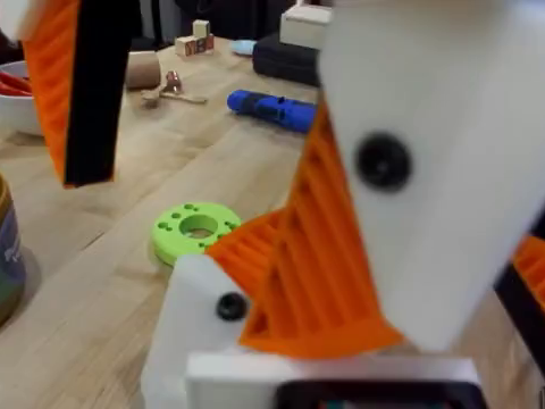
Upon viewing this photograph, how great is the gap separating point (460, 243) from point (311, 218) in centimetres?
4.0

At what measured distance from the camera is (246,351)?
11.9 cm

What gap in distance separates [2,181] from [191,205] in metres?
0.17

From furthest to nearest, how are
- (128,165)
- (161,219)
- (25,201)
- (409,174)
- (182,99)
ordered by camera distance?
(182,99) > (128,165) > (25,201) > (161,219) > (409,174)

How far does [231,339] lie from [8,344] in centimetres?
29.0

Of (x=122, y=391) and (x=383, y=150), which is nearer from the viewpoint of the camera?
(x=383, y=150)

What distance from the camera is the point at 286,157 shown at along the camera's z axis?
0.58m

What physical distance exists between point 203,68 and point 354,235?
0.82m

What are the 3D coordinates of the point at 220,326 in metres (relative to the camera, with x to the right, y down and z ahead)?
(-0.014, 0.033, 0.111)

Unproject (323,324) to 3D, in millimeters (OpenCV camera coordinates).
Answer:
(13, 32, 109)

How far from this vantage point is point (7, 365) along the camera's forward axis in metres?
0.30

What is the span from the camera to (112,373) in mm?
302

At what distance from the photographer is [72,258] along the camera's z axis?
39.3 centimetres

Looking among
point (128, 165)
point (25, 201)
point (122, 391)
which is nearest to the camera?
point (122, 391)

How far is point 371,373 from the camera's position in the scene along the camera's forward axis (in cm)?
8.2

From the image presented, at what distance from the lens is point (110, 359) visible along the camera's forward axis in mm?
311

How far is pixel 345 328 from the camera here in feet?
0.34

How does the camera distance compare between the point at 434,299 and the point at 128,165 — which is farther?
the point at 128,165

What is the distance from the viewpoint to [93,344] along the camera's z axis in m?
0.32

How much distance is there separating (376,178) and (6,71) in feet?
2.20

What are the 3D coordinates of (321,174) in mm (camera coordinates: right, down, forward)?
(12, -7, 100)

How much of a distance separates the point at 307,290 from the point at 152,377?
0.142 feet

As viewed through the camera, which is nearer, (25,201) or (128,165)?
(25,201)
